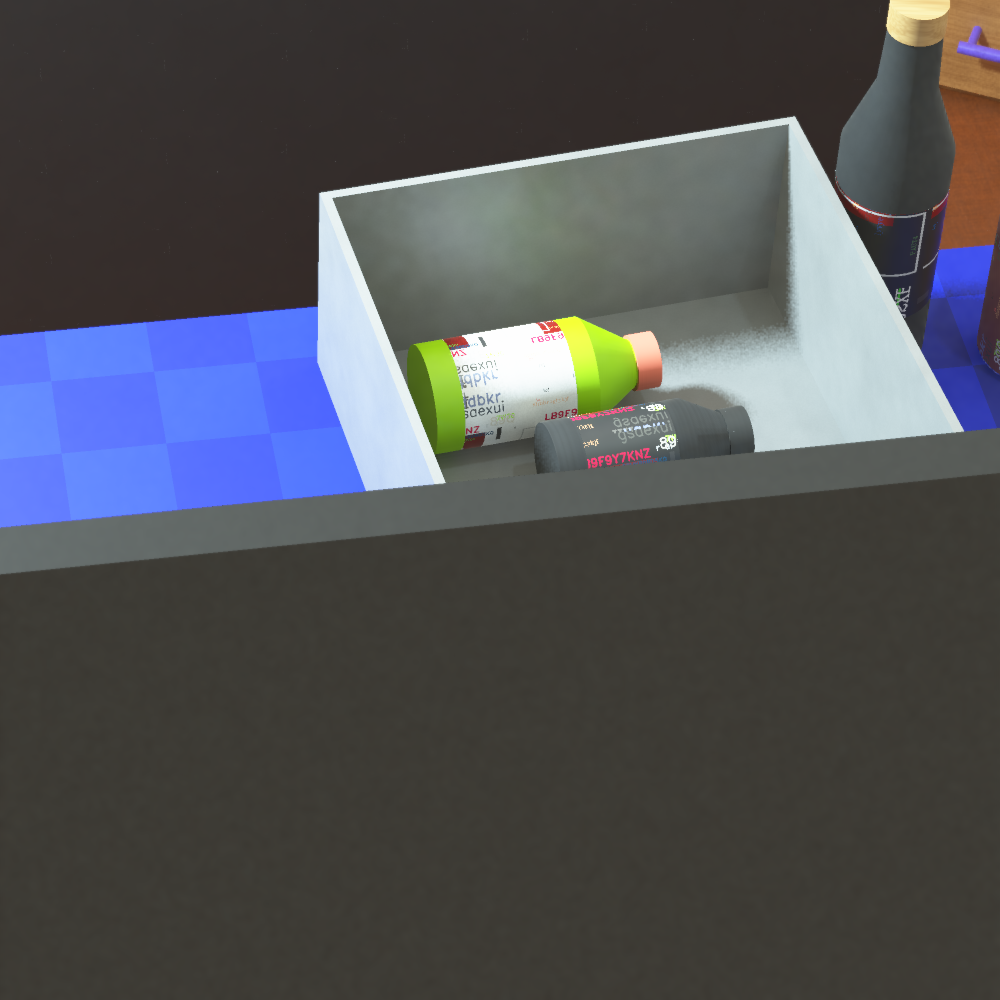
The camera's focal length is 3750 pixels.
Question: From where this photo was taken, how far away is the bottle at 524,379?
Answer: 1.93 m

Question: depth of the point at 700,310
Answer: 2.05 m

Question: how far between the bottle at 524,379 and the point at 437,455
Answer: 0.07 m

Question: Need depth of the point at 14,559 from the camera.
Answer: 1.16 m

